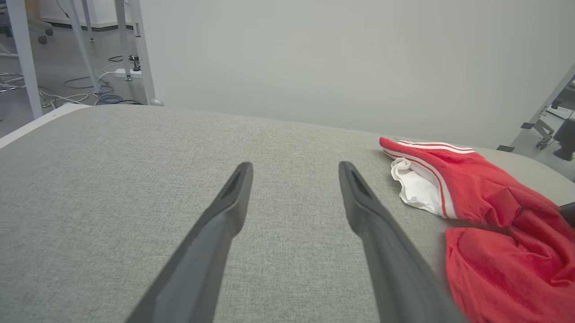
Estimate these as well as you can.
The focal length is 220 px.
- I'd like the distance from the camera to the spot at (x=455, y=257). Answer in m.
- Estimated at 0.204 metres.
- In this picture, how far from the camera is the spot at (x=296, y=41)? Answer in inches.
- 22.0 inches or so.
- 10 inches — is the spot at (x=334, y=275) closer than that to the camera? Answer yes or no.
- yes
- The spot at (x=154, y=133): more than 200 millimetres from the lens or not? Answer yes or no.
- yes
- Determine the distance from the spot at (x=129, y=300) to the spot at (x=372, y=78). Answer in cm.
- About 65.0 centimetres apart.
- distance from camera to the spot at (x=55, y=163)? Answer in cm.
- About 25.3 centimetres from the camera.
